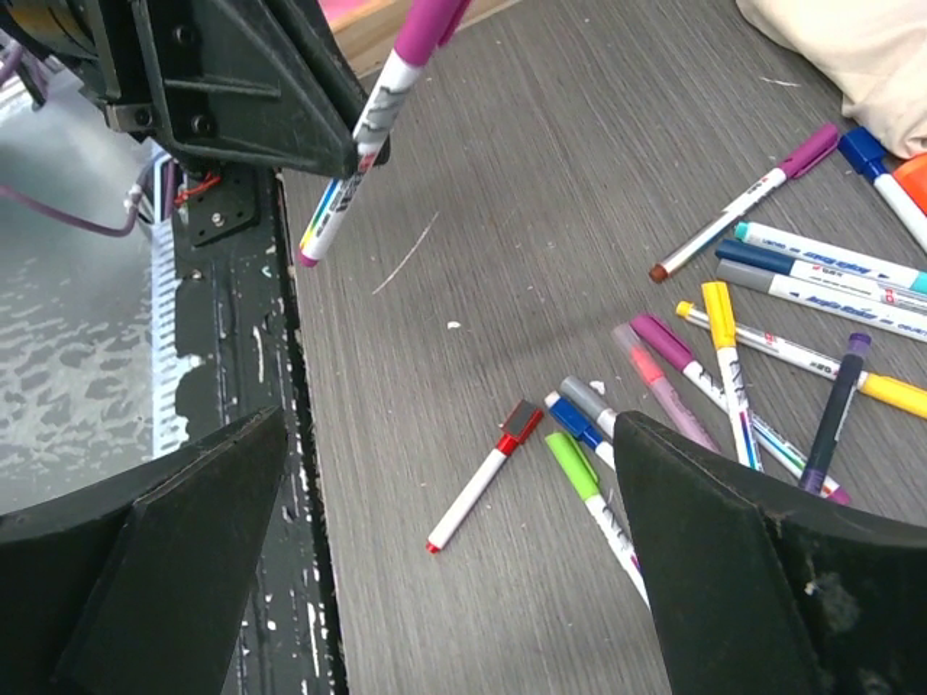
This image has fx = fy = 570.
[INFO] lateral move to align with the pink pen at pixel column 652, row 368: right 114 mm
[INFO] claw tip to the cloth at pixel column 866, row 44 distance: 352 mm
[INFO] the purple pen cap at pixel column 821, row 144 left/right from fingers: right 223 mm
[INFO] axial distance tip to the pink pen at pixel column 652, row 368: 119 mm
